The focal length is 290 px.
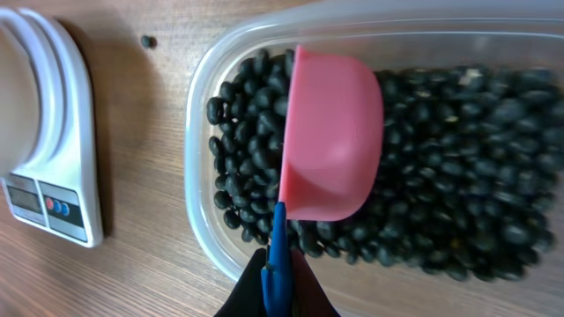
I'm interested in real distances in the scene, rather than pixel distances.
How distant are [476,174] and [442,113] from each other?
0.030 m

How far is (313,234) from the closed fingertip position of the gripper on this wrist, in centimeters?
4.3

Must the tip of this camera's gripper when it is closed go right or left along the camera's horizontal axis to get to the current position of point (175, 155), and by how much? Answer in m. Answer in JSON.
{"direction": "left", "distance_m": 0.084}

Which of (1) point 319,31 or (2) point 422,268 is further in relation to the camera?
(1) point 319,31

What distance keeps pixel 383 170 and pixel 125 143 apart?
0.224 m

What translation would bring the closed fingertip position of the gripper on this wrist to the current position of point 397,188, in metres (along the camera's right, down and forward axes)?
(0.056, -0.020, 0.039)

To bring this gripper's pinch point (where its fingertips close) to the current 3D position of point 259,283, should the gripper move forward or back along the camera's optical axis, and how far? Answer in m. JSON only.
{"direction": "back", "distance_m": 0.026}

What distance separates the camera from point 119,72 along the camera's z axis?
24.7cm

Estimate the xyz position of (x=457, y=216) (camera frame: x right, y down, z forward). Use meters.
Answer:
(0.078, 0.025, 0.123)

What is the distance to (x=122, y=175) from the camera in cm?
26.5

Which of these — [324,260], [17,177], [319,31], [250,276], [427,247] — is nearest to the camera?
[250,276]

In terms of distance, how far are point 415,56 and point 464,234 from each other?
9.1cm

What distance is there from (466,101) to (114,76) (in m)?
0.264

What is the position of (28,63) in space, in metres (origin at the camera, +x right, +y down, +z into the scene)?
(-0.200, -0.075, 0.226)

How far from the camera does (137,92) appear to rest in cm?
24.0

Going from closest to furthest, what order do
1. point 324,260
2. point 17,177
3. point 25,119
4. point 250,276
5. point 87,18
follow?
point 250,276 < point 324,260 < point 25,119 < point 87,18 < point 17,177

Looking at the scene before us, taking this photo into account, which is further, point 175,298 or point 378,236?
point 175,298

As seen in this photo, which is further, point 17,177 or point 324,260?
point 17,177

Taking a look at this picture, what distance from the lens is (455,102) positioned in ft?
0.400

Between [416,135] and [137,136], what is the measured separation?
0.220 metres

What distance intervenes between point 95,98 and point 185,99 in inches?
4.31

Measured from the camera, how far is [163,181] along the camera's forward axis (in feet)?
0.796

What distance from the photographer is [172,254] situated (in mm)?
251

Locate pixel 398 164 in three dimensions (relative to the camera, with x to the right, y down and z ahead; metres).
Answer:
(0.055, 0.003, 0.131)

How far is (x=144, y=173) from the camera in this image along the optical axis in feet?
0.823

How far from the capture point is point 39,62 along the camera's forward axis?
230mm

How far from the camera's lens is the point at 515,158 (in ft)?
0.372
